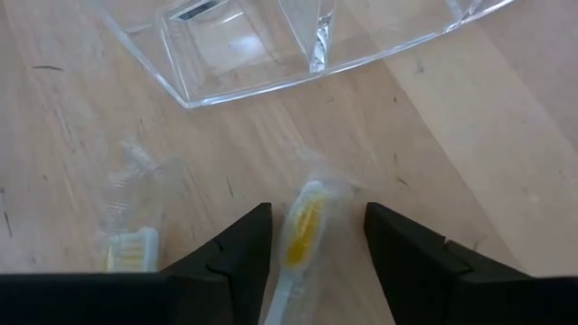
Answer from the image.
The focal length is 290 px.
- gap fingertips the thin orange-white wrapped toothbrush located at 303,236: 0.011 m.
